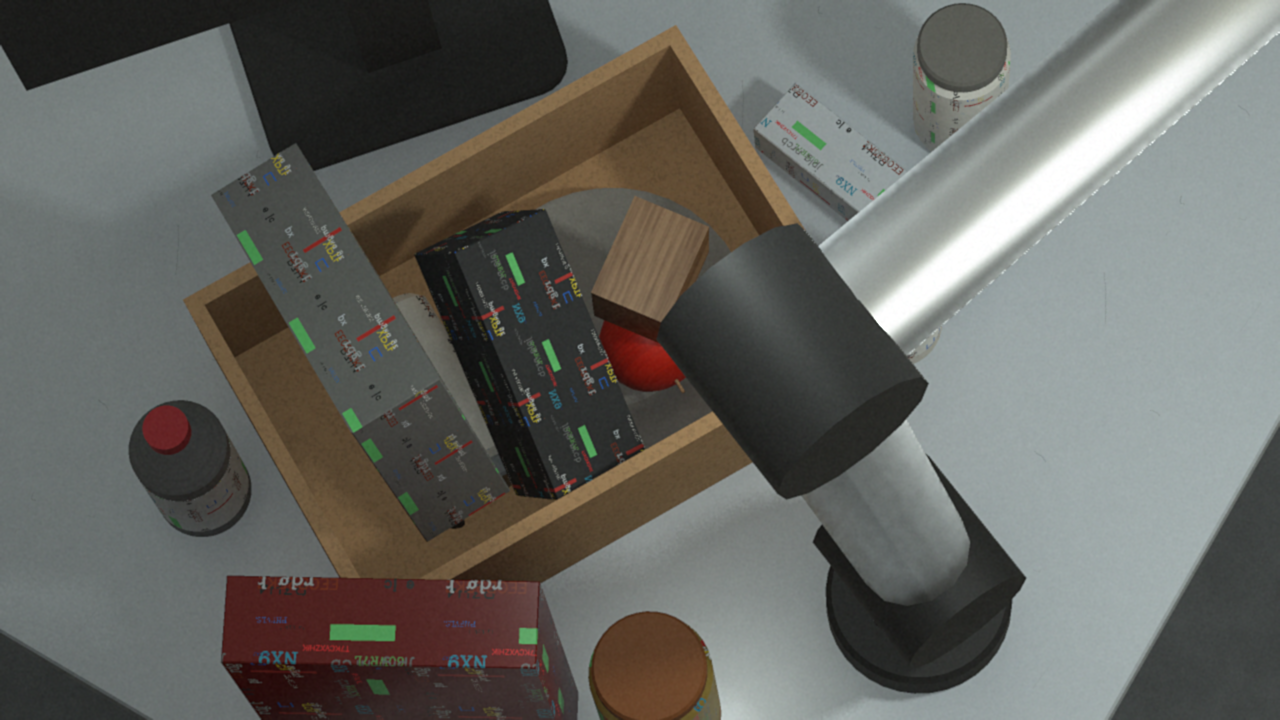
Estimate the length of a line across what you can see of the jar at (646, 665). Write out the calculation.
Physical size ≈ 7.8 cm
Opposite edges: (589, 665), (712, 665)
Apparent size = 712 - 589 = 123 px
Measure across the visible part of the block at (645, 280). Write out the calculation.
Physical size ≈ 8.7 cm
Opposite edges: (624, 328), (676, 213)
Apparent size = √((676 - 624)² + (328 - 213)²) = 126 px
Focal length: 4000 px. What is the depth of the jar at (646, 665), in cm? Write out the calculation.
Distance from the camera = focal length × physical size / apparent size = 4000 × 7.8 / 123 = 253.7 cm
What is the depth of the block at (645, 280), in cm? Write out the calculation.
Distance from the camera = focal length × physical size / apparent size = 4000 × 8.7 / 126 = 276.2 cm
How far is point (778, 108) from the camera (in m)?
2.765
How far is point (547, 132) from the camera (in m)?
2.717
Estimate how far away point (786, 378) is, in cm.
197.2
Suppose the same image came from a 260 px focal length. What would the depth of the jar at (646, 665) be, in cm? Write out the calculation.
Distance from the camera = focal length × physical size / apparent size = 260 × 7.8 / 123 = 16.5 cm
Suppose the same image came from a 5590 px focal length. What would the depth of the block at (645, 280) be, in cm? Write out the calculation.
Distance from the camera = focal length × physical size / apparent size = 5590 × 8.7 / 126 = 386.0 cm
